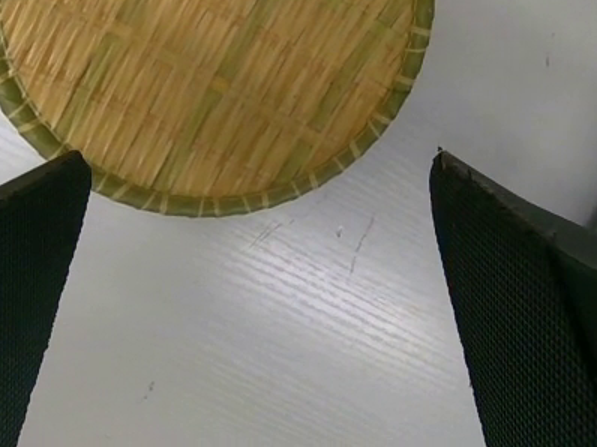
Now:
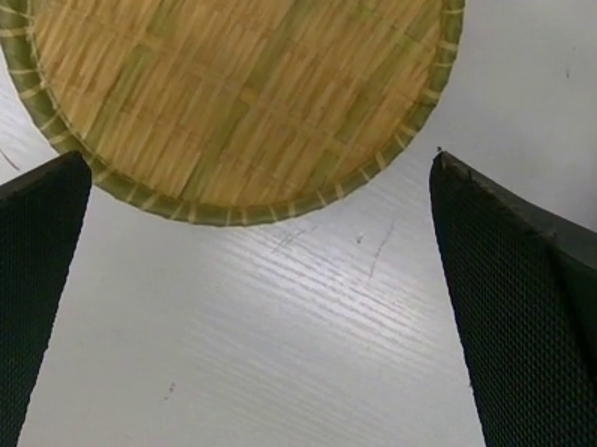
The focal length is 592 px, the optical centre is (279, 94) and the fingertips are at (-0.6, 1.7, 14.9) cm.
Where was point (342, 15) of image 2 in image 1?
[313, 1]
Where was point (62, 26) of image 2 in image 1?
[29, 13]
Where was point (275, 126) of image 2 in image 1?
[247, 115]
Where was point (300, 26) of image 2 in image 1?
[271, 12]
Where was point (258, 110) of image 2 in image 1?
[230, 98]
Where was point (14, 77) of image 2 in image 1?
out of view
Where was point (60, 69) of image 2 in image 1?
[29, 57]
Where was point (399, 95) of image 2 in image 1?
[372, 82]
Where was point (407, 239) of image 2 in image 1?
[388, 233]
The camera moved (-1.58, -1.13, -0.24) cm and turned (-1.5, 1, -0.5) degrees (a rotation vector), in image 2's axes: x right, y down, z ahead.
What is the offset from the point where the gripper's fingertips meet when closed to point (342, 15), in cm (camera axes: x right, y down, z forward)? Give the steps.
In image 1: (313, 1)
Lens distortion: small
Without the rotation = (313, 1) rotated by (1.5, -1, 0.5) degrees = (304, -15)
Disparity in x = 304 - 342 = -38 px
Pixels from centre = 304 - 279 = 25 px
Depth = (focal length * move right - pixels from centre * move ahead) / disparity = (592 * (-1.58) - 25 * (-0.24)) / (-38) = (-935.36 - (-6)) / (-38) = -929.36 / (-38) = 24.5 cm
Right of the camera = (x - centre x) * depth / focal length = (342 - 279) * 24.5 / 592 = 2.6 cm
Down from the camera = (y - centre y) * depth / focal length = (15 - 94) * 24.5 / 592 = -3.3 cm
Offset = (right, down, depth) - fingertips = (2.6, -3.3, 24.5) - (-0.6, 1.7, 14.9) = (3.2, -5.0, 9.6) cm
Would the fingertips close on that exact spot? no
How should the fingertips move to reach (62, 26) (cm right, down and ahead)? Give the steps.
In image 1: (29, 13)
Lens distortion: small
Without the rotation = (29, 13) rotated by (1.5, -1, 0.5) degrees = (16, -6)
Disparity in x = 16 - 62 = -46 px
Pixels from centre = 16 - 279 = -263 px
Depth = (focal length * move right - pixels from centre * move ahead) / disparity = (592 * (-1.58) - (-263) * (-0.24)) / (-46) = (-935.36 - 63.12) / (-46) = -998.48 / (-46) = 21.7 cm
Right of the camera = (x - centre x) * depth / focal length = (62 - 279) * 21.7 / 592 = -8.0 cm
Down from the camera = (y - centre y) * depth / focal length = (26 - 94) * 21.7 / 592 = -2.5 cm
Offset = (right, down, depth) - fingertips = (-8.0, -2.5, 21.7) - (-0.6, 1.7, 14.9) = (-7.4, -4.2, 6.8) cm
Would the fingertips close on that exact spot? no
